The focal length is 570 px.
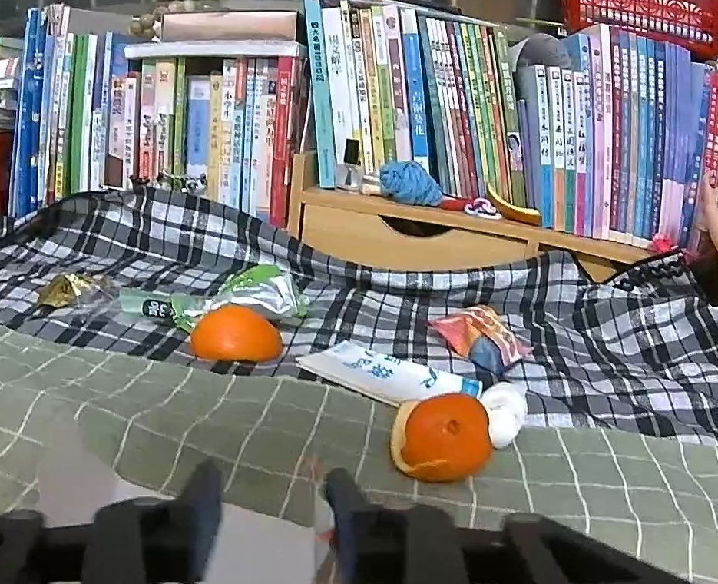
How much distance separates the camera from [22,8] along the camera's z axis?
833 millimetres

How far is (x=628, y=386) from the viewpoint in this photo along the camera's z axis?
1.350 feet

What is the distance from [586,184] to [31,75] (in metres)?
0.629

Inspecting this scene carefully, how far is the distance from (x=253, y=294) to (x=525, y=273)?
0.278 meters

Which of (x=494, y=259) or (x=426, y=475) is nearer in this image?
(x=426, y=475)

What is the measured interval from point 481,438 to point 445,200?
36.1 cm

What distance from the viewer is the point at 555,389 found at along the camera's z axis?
0.400 metres

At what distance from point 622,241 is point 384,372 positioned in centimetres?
35.3

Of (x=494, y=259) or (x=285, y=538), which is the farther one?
(x=494, y=259)

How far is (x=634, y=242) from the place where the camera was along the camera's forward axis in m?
0.585

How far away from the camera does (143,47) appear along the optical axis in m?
0.567

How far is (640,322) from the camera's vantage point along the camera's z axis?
20.02 inches

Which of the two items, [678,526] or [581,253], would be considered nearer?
[678,526]

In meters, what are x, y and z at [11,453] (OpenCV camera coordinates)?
(-0.177, 0.081, 0.246)

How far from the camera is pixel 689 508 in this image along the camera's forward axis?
0.267 meters

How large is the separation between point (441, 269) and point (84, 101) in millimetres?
446

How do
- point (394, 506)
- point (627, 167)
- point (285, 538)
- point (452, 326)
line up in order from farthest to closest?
1. point (627, 167)
2. point (452, 326)
3. point (394, 506)
4. point (285, 538)

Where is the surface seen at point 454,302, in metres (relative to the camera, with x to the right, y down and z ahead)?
(0.096, 0.009, 0.569)

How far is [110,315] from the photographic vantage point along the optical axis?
41.0 cm

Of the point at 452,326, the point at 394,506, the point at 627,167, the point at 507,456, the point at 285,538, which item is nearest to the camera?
the point at 285,538

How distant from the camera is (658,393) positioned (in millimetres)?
398

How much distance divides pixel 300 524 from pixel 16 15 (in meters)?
1.052

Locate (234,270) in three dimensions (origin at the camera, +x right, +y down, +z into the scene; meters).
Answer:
(-0.129, -0.023, 0.587)
